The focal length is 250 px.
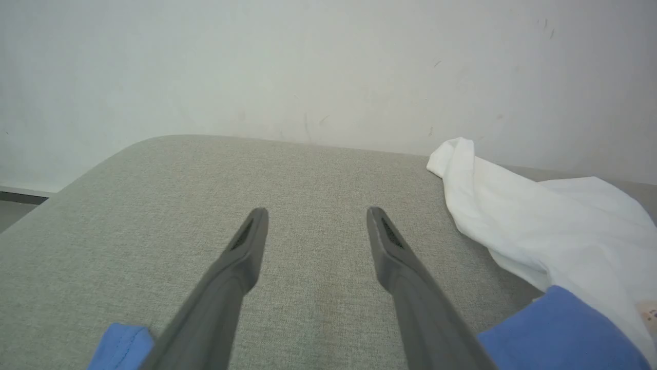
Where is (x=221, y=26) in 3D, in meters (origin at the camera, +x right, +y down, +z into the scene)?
(-0.193, -0.281, 0.457)

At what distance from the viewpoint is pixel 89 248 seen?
0.697ft

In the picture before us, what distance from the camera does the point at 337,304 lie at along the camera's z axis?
177 mm

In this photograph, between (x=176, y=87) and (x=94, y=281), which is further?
(x=176, y=87)

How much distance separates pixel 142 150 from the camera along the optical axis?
382mm

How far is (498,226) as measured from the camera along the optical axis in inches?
8.65

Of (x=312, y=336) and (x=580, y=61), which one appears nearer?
(x=312, y=336)

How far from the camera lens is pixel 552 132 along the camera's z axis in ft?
1.675

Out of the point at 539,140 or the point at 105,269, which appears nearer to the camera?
the point at 105,269

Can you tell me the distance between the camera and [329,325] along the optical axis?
0.165 m

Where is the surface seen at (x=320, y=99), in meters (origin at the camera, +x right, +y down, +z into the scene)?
(-0.012, -0.164, 0.520)

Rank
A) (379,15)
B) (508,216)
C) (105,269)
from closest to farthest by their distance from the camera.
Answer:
(105,269) → (508,216) → (379,15)

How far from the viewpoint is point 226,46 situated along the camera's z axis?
476mm

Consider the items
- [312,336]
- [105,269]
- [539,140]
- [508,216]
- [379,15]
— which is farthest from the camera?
[539,140]

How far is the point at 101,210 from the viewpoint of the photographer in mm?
256

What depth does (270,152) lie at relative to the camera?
0.373 meters

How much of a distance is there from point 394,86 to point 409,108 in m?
0.057

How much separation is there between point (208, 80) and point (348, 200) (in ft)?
1.408

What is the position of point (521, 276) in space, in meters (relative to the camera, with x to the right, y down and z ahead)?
(0.150, 0.075, 0.188)

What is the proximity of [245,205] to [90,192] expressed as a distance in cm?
19.1

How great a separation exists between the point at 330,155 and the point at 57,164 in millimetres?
868

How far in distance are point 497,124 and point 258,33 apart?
50.8 centimetres

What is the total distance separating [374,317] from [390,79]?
0.434 m
